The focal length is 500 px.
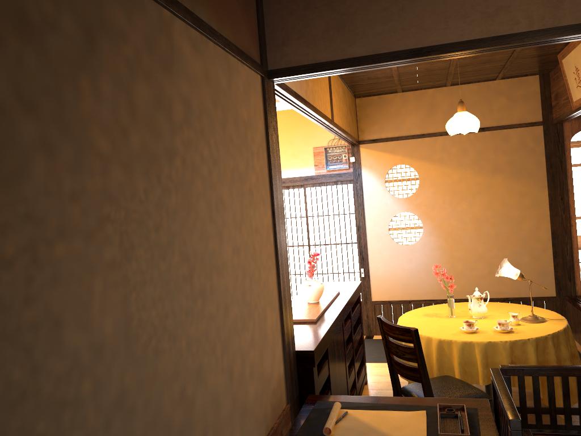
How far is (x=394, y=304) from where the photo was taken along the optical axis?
20.8ft

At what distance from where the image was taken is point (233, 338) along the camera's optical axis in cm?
196

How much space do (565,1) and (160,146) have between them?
1.97 metres

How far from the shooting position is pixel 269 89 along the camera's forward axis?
266 centimetres

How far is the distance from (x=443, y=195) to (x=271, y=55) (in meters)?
4.09

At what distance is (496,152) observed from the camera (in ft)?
19.7

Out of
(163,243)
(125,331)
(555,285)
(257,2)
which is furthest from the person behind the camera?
(555,285)

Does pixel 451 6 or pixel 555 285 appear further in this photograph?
pixel 555 285

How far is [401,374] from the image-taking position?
10.8ft

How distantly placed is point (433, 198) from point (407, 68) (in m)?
1.78

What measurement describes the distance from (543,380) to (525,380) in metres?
0.15

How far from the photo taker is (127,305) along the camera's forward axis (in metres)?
1.30

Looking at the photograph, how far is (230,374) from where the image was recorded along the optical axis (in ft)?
6.25

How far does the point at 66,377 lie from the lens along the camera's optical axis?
106 cm

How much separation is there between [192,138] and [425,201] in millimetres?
4917

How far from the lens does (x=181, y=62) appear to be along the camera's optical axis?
1.70m

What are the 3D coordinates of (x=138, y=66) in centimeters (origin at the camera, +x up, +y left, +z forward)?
(39, 43, 144)

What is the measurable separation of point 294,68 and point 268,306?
1219 millimetres

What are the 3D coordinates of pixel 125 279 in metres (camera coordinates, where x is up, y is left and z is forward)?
(-0.20, 0.43, 1.30)

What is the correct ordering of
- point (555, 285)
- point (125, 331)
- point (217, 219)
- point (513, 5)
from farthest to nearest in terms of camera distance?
point (555, 285)
point (513, 5)
point (217, 219)
point (125, 331)

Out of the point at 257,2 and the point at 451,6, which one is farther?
the point at 257,2

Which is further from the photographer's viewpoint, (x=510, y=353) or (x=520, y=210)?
(x=520, y=210)

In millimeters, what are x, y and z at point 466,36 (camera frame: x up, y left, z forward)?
(801, -840, 2407)
